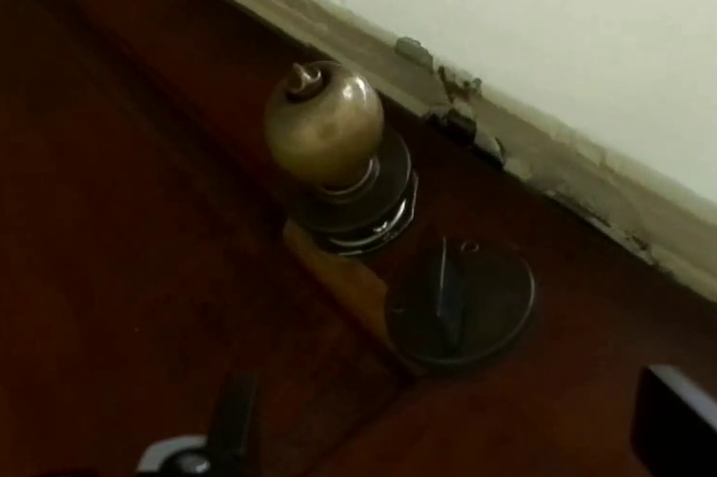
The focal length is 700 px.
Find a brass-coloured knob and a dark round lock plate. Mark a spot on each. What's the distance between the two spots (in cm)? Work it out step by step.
Brass-coloured knob: at (326, 108), depth ≈ 28.9 cm
Dark round lock plate: at (461, 293), depth ≈ 28.8 cm
Gap across the image ≈ 9.5 cm
Depth gap = 28.9 − 28.8 = 0.1 cm
Distance = √(gap across the image² + depth gap²) = √(9.5² + 0.1²) = 9.5 cm
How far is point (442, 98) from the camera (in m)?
0.357
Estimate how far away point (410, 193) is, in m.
0.339
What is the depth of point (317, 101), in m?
0.289
